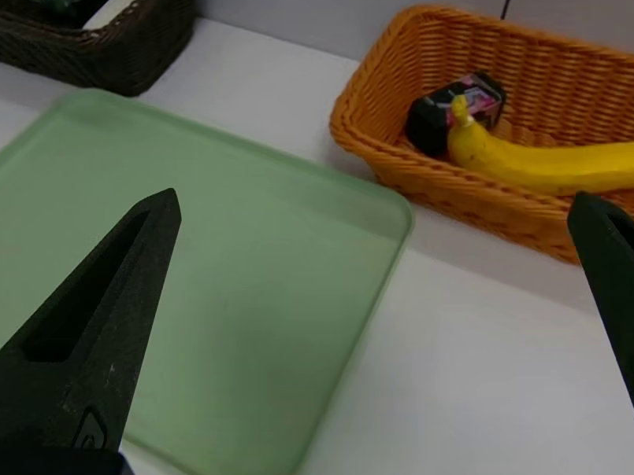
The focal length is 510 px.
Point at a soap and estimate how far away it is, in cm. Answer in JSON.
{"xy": [430, 118], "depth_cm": 43.2}
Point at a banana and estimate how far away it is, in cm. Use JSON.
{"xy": [560, 171], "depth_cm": 40.9}
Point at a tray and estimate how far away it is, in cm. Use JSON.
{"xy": [294, 230], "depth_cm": 43.2}
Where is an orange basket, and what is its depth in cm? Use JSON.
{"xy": [595, 94], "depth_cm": 44.9}
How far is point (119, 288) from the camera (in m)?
0.087
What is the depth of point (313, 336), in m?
0.377
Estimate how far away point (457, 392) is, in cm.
35.3
